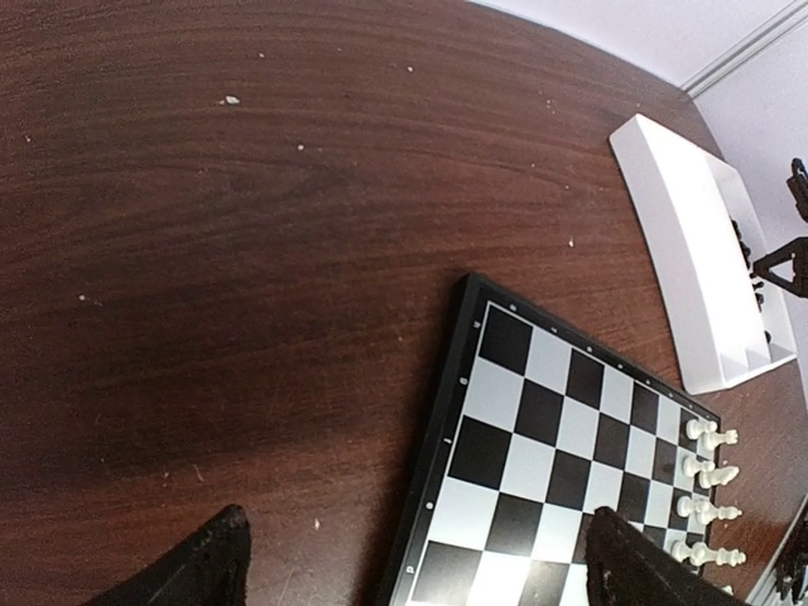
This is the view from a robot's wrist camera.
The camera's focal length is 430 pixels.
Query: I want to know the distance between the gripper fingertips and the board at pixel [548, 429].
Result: 150 mm
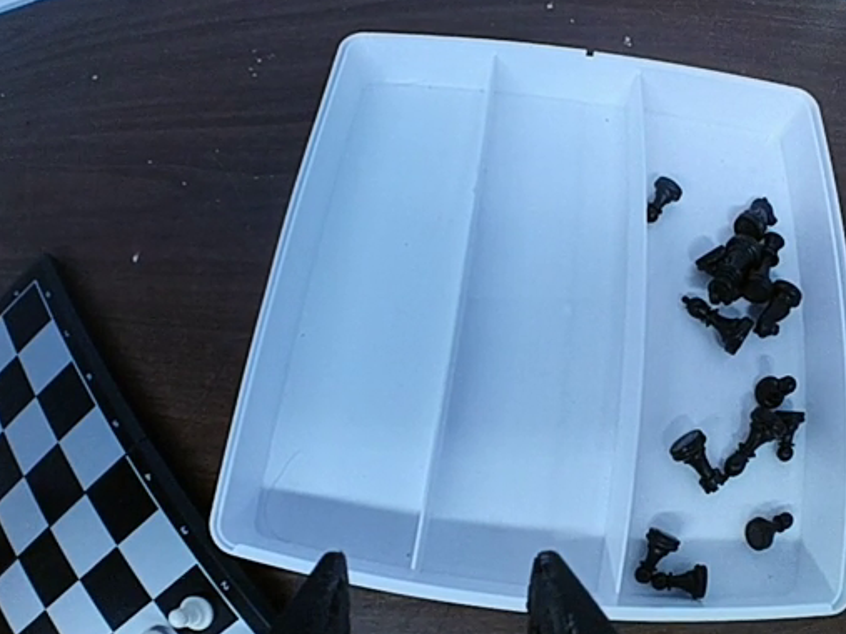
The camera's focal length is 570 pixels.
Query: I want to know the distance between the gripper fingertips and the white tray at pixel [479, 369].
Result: 167 mm
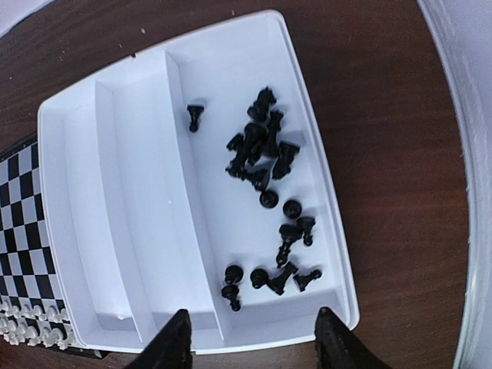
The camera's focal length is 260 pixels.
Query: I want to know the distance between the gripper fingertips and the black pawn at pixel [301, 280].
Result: 120 mm
